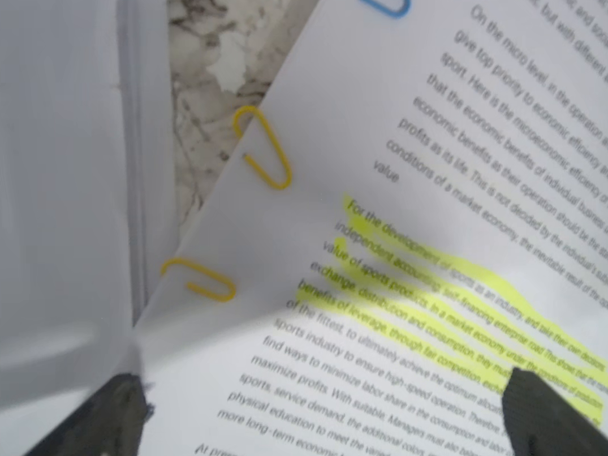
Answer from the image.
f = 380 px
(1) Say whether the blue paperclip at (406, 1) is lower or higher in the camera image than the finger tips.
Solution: The blue paperclip at (406, 1) is higher in the camera image.
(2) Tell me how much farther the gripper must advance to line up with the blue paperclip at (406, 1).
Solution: That'd be 4 cm.
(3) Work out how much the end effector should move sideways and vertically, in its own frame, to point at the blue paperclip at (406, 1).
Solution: Go 2 cm to the right and 8 cm up.
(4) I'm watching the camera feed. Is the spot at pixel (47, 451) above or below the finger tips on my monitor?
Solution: In the picture, the spot at pixel (47, 451) is below the finger tips.
